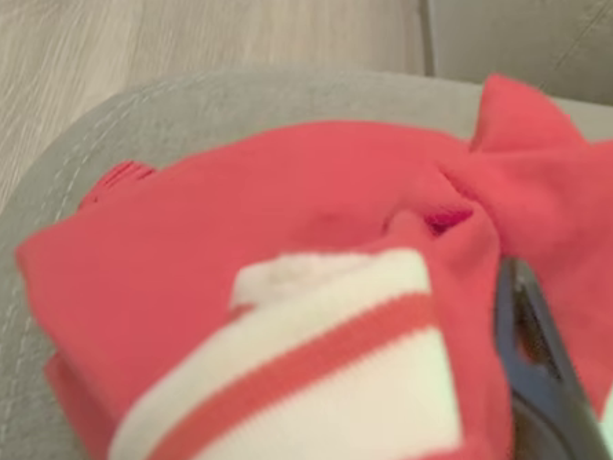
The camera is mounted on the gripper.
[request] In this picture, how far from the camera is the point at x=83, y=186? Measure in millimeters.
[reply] 263 millimeters
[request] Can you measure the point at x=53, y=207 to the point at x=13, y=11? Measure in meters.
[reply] 0.527 meters
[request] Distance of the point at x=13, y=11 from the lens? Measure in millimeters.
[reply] 711 millimeters
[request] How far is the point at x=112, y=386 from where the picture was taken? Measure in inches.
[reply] 5.8 inches
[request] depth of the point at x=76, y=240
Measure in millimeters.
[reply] 187 millimeters
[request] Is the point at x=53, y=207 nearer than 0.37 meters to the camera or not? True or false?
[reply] true
